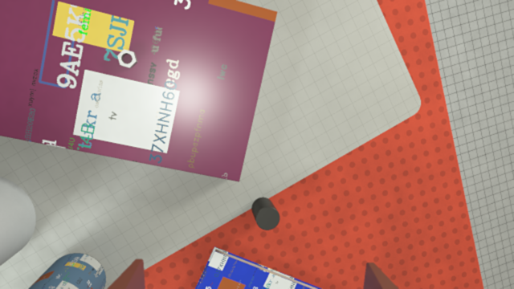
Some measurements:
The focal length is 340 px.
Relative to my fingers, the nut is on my left.
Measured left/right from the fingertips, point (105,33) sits 5 inches to the left.
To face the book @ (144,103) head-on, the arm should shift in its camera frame up.
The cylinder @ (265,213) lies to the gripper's right.
